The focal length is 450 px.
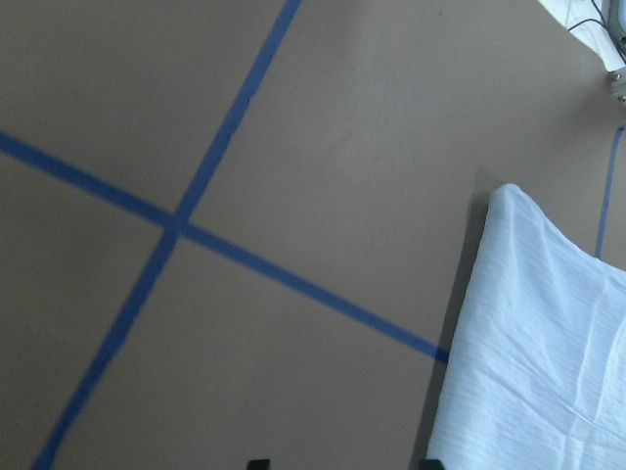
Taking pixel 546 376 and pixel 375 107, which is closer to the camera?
pixel 375 107

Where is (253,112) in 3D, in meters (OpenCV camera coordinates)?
(-0.039, -0.082, 0.296)

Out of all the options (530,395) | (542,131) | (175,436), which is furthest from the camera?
(542,131)

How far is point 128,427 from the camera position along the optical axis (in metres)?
0.24

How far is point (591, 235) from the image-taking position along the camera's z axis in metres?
0.47

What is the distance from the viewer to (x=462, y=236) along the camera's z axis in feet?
1.24

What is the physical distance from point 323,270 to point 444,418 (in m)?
0.15

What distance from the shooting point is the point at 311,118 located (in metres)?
0.32

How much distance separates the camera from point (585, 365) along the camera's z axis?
436 mm

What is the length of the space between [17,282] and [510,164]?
394 millimetres

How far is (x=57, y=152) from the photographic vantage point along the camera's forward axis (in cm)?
23.6

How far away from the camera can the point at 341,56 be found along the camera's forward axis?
13.37 inches

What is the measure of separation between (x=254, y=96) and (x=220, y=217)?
0.09 metres

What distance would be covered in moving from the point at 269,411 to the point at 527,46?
16.85 inches

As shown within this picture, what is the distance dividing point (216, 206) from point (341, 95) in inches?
5.15

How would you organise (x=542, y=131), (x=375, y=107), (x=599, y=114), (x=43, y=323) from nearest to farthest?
(x=43, y=323)
(x=375, y=107)
(x=542, y=131)
(x=599, y=114)

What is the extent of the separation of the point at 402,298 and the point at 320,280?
0.07 metres

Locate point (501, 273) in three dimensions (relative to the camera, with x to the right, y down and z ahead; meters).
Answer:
(0.158, 0.030, 0.382)

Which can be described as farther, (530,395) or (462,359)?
(530,395)

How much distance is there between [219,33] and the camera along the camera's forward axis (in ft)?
0.96

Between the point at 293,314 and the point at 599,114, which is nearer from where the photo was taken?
the point at 293,314

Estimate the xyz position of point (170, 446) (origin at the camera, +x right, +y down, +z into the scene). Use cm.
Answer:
(-7.7, 11.2, 24.5)

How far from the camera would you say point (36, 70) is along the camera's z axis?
0.778ft
